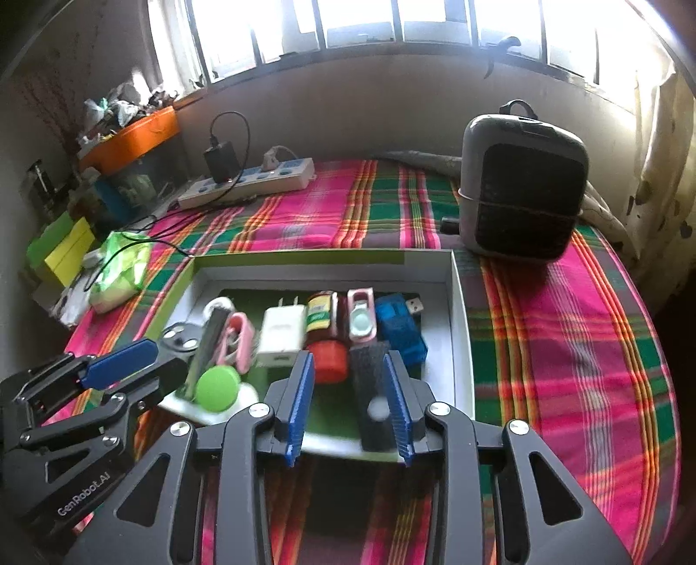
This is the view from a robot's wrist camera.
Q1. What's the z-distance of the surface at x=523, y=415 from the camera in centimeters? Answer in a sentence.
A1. Seen from the camera, the surface at x=523, y=415 lies at a depth of 13.2 centimetres.

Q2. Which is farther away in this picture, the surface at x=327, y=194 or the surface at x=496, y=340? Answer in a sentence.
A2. Between the surface at x=327, y=194 and the surface at x=496, y=340, the object deeper in the scene is the surface at x=327, y=194.

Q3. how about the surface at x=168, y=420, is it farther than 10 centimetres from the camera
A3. Yes.

